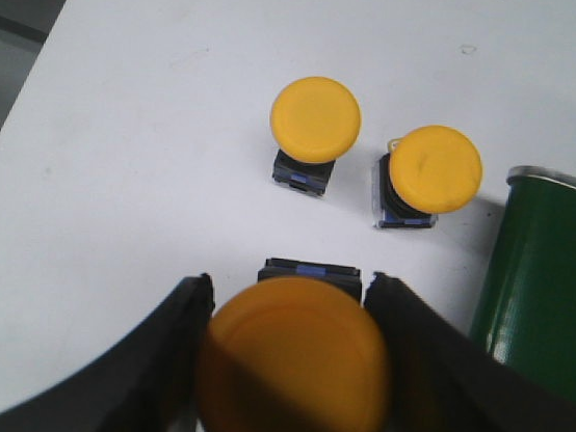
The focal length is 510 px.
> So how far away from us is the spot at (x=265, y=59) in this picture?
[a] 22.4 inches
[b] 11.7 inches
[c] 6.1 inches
b
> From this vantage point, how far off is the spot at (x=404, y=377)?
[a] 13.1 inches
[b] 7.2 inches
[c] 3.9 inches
c
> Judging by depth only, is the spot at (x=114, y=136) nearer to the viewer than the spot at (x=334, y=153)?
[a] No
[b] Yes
a
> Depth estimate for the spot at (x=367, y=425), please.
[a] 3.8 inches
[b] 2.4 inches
a
